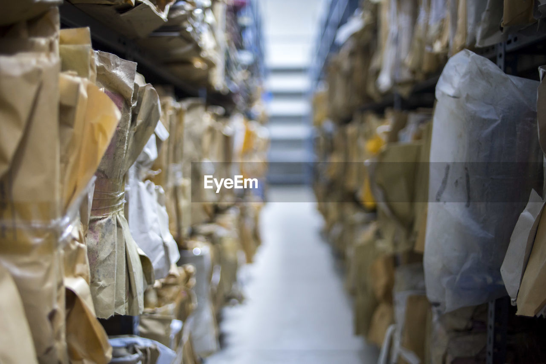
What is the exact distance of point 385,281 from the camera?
162cm

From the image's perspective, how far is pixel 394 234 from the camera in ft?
4.70

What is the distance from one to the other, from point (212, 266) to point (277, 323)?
25.3 inches

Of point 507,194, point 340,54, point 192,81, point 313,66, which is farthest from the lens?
point 313,66

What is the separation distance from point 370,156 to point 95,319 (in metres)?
1.67

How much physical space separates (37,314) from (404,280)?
1225mm

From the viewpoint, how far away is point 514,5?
0.78 meters

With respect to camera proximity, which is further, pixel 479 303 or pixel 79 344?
pixel 479 303

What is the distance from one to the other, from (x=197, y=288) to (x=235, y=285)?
28.3 inches

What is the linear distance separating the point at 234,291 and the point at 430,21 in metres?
1.71

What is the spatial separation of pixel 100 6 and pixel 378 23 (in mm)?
1590

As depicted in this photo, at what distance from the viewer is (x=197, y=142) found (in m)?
1.43

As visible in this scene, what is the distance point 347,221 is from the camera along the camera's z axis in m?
2.85

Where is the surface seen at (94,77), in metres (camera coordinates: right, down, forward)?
(-0.27, -0.16, 0.56)

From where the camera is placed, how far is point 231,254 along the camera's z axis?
79.4 inches

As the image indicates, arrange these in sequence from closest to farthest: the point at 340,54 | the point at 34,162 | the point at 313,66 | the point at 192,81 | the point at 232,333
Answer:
the point at 34,162, the point at 192,81, the point at 232,333, the point at 340,54, the point at 313,66

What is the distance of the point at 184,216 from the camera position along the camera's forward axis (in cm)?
128

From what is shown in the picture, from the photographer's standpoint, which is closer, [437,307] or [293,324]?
[437,307]

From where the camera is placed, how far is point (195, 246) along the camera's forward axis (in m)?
1.57

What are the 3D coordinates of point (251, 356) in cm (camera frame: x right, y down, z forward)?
(-10, 84, 179)

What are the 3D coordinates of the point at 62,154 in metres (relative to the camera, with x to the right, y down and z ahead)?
(-0.28, -0.04, 0.49)

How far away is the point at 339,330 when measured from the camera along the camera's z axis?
81.1 inches

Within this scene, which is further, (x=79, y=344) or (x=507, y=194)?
(x=507, y=194)
